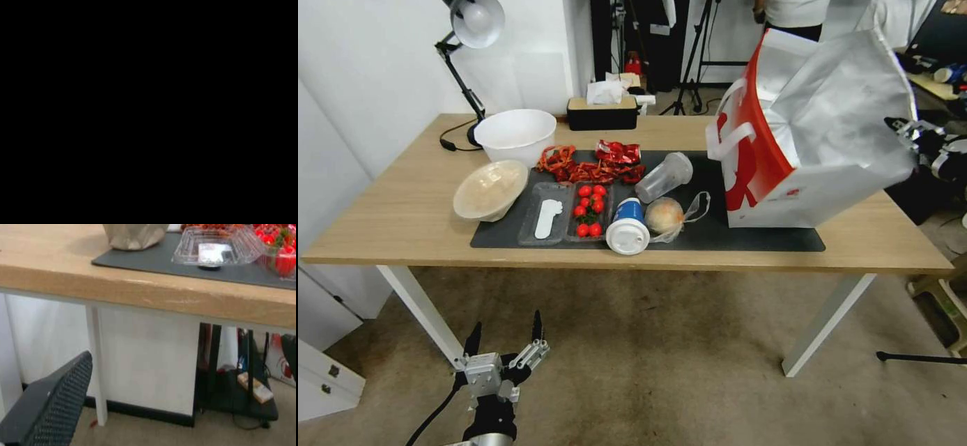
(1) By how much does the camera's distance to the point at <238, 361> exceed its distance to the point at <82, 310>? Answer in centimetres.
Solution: 29.6
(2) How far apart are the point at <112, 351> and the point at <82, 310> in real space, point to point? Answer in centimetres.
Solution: 18.9
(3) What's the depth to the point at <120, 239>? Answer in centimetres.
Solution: 34.2
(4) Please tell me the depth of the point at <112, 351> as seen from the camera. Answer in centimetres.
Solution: 106.9
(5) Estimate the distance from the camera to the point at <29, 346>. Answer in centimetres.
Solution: 116.3
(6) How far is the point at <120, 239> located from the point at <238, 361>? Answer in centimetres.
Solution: 117.0
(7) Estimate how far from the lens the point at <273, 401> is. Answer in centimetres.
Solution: 112.2
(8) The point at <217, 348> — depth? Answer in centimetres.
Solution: 107.4
